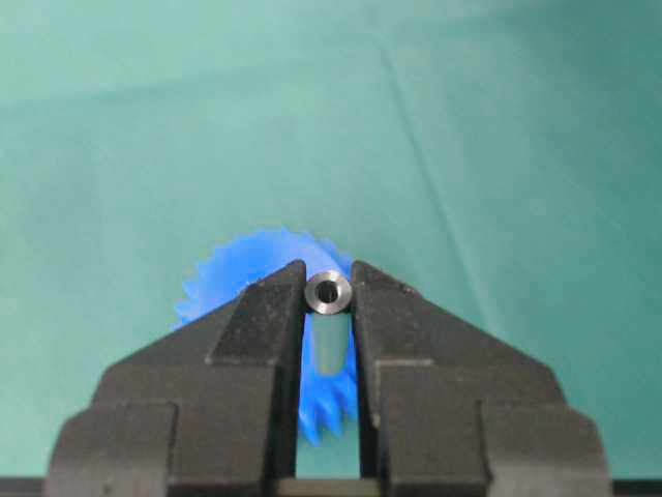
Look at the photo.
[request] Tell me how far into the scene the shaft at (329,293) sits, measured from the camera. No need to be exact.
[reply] It's about 14 centimeters away.
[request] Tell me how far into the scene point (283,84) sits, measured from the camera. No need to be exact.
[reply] It's about 36 centimeters away.
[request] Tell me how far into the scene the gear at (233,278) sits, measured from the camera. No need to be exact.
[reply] It's about 25 centimeters away.
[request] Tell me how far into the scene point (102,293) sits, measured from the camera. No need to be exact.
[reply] It's about 30 centimeters away.
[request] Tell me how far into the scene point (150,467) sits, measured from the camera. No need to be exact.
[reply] It's about 8 centimeters away.
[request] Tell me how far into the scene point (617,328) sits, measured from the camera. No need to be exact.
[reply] It's about 28 centimeters away.
